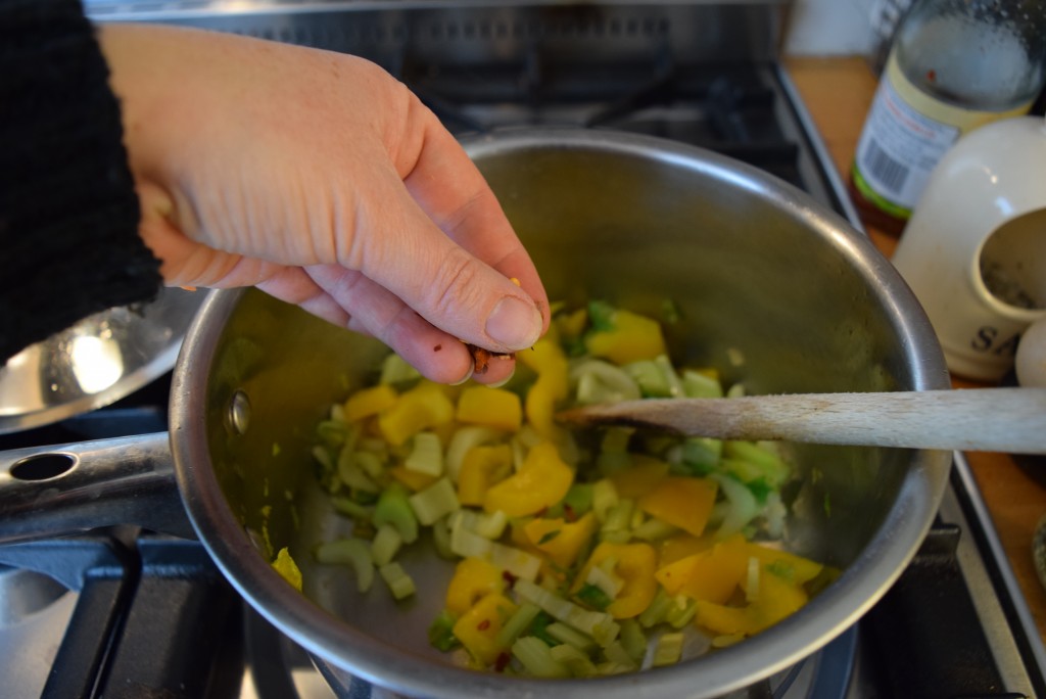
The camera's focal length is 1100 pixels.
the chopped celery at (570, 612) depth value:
29.1 cm.
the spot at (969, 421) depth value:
22.1 cm.
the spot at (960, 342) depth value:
31.3 cm.
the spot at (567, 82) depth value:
40.7 cm.
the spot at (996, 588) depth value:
28.0 cm.
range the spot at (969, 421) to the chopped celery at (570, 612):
11.8 cm.
